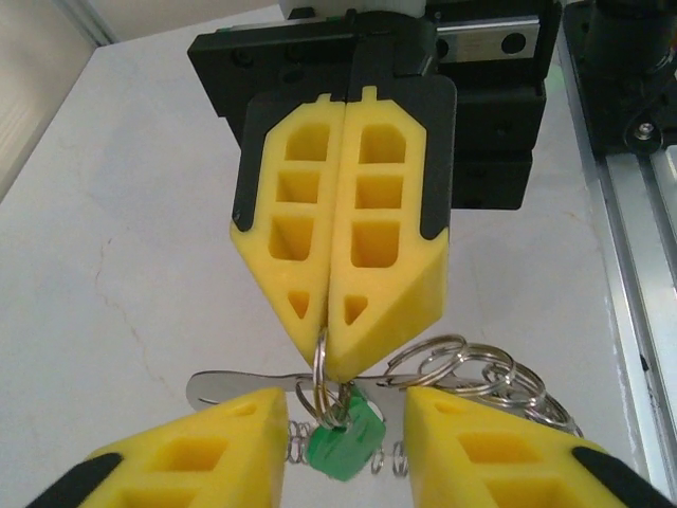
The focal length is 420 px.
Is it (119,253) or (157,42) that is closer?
(119,253)

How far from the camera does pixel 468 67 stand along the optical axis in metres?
0.12

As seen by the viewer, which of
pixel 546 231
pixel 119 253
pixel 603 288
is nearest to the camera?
pixel 603 288

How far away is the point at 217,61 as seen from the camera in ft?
0.39

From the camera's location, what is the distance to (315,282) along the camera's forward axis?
91 mm

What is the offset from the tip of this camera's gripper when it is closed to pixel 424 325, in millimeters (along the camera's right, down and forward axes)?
(20, -17, 9)

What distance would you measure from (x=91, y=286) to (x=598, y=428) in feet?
1.51

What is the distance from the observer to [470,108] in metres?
0.12

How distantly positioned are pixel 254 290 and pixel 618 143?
325 millimetres

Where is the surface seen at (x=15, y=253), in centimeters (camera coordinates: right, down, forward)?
(-39.2, 0.0, 49.8)

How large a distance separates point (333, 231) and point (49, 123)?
2.454 ft

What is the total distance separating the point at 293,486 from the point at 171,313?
0.19 meters

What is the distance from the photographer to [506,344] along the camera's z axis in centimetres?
28.9

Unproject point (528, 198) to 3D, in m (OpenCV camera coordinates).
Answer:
(0.155, -0.045, 0.340)

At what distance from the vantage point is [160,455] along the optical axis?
2.51 inches

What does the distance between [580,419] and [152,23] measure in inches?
33.51

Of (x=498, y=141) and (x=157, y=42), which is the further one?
(x=157, y=42)

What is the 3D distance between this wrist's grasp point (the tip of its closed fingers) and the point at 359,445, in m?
0.02

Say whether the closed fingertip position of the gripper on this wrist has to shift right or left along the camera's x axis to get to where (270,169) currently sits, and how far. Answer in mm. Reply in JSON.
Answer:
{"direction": "left", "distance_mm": 18}

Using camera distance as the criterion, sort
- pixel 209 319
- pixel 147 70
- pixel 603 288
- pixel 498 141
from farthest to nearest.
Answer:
pixel 147 70, pixel 209 319, pixel 603 288, pixel 498 141

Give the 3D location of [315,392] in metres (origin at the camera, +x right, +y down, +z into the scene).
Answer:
(-0.005, 0.030, 0.091)

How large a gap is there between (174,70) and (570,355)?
61.7cm

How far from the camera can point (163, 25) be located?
28.98 inches

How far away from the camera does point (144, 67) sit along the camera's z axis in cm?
63.7

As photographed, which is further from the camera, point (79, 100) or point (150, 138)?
point (79, 100)

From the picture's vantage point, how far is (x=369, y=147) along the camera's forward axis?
100mm

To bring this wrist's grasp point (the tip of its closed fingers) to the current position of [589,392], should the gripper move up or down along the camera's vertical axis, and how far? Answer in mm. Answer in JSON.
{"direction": "down", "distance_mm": 53}
